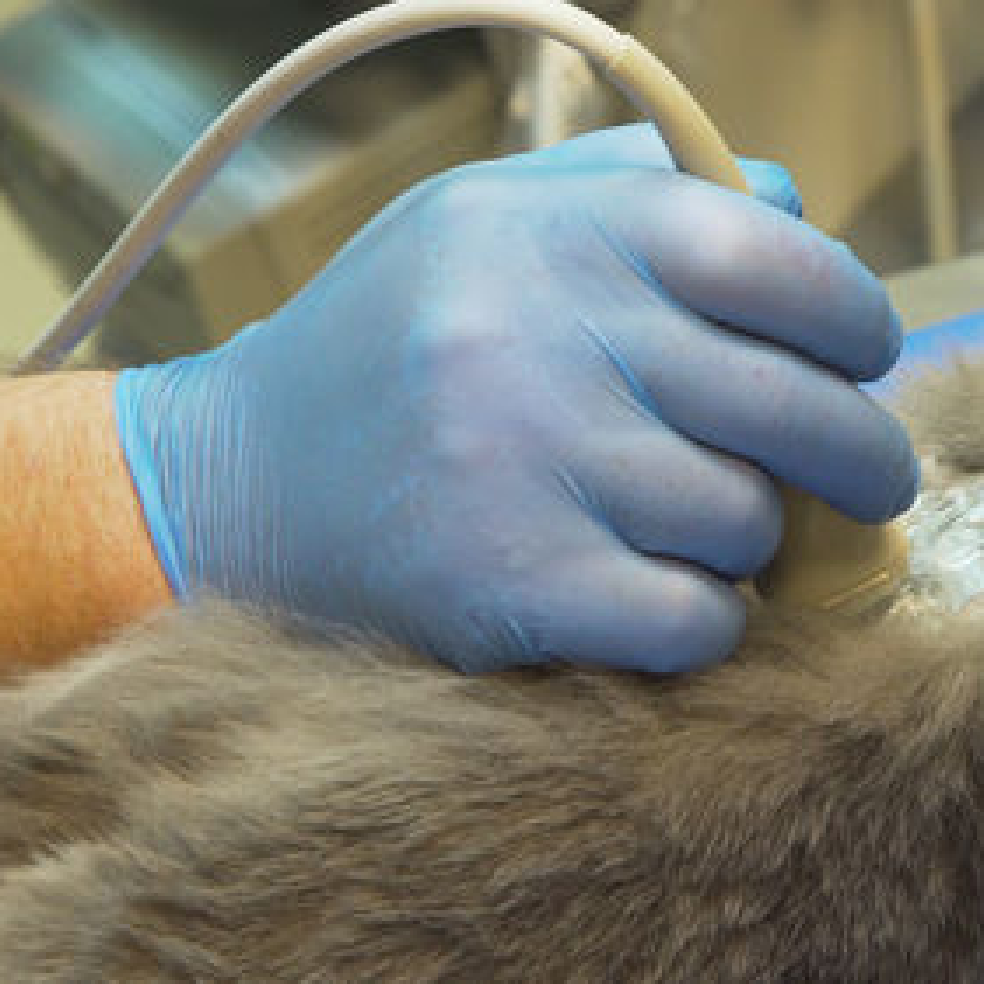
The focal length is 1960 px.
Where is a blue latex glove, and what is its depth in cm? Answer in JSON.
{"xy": [530, 414], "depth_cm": 44.0}
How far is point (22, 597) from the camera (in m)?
0.499
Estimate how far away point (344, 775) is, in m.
0.414
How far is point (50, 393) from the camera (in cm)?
51.6
